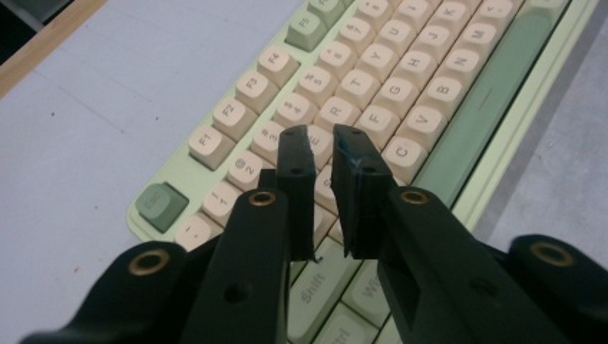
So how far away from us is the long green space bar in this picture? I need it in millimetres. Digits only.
138
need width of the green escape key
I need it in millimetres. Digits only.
19
